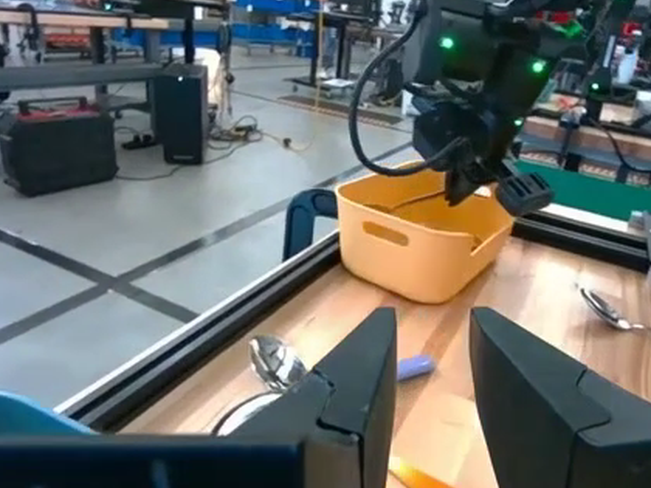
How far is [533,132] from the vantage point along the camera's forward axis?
4.968 feet

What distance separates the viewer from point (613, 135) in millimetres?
1444

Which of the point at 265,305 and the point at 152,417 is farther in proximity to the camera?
the point at 265,305

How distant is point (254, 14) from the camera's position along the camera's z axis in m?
5.128

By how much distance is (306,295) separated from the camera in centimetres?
45.7

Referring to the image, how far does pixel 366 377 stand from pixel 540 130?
1.625 meters

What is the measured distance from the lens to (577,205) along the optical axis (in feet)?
4.744

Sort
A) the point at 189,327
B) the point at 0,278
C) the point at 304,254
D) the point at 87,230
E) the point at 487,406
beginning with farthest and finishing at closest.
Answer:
the point at 87,230
the point at 0,278
the point at 304,254
the point at 189,327
the point at 487,406

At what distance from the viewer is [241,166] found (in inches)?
138.20

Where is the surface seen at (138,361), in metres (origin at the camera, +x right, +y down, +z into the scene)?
(-0.117, 0.075, 0.336)

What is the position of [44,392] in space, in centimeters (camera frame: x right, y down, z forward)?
(-76.6, 41.0, 148.2)

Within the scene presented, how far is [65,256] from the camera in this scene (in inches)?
87.18

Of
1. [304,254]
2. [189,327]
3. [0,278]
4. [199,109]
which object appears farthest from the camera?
[199,109]

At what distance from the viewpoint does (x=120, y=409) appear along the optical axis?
30.8 centimetres

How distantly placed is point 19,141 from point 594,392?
3.010 metres

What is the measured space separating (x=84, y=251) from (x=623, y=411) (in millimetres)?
2430

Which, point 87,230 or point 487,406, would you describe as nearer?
point 487,406

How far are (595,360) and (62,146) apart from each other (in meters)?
2.924

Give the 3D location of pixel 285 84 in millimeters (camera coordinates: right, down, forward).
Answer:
(-425, -1794, 5739)

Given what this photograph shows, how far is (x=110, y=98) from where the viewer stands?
3.768 metres

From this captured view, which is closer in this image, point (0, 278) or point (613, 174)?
point (613, 174)

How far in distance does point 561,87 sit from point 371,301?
1.526 meters

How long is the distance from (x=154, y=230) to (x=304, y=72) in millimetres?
3963
